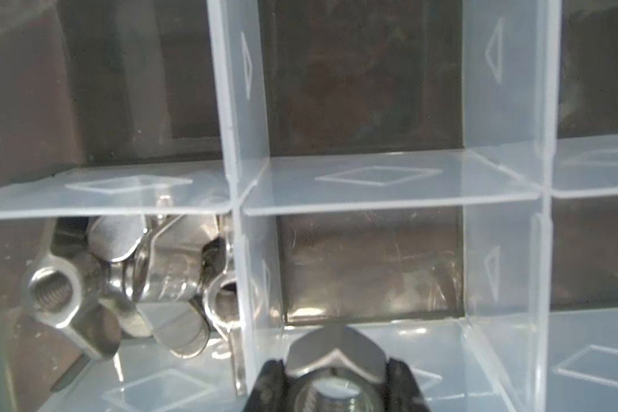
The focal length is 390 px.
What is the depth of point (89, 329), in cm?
12.3
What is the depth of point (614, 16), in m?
0.140
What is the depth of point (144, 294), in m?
0.116
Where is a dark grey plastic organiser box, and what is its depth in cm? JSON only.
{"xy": [272, 42], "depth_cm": 13.7}
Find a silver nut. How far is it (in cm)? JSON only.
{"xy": [334, 361], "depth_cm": 8.8}
